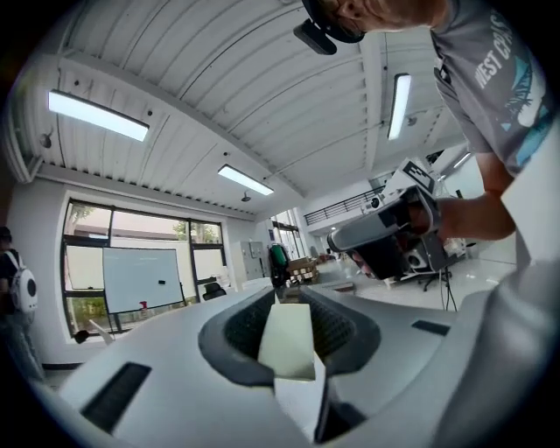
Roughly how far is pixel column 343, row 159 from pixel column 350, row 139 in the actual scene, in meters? Around 0.600 meters, point to point.
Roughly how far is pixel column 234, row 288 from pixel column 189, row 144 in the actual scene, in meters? Around 3.225 meters, point to point.
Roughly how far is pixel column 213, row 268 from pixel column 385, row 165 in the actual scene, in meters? Around 5.159 meters, point to point.
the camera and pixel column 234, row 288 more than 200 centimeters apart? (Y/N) Y
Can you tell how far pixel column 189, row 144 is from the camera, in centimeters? Close to 145.8 centimeters.
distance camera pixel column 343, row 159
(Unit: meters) About 2.612 meters from the camera.
